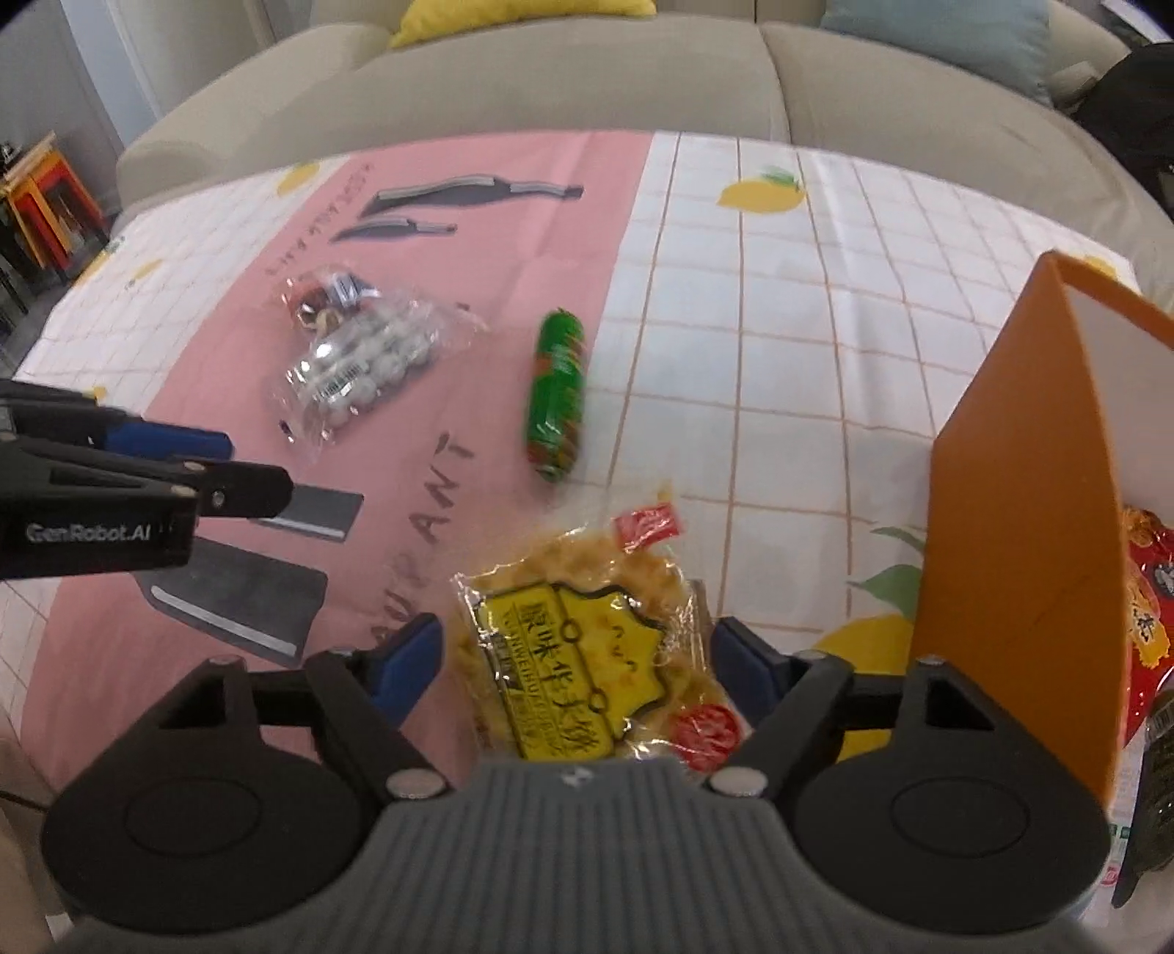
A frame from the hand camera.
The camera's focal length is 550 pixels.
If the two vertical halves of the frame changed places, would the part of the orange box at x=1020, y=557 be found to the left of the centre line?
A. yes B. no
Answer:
A
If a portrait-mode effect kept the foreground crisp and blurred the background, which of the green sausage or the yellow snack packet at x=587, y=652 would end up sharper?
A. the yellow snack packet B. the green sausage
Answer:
A
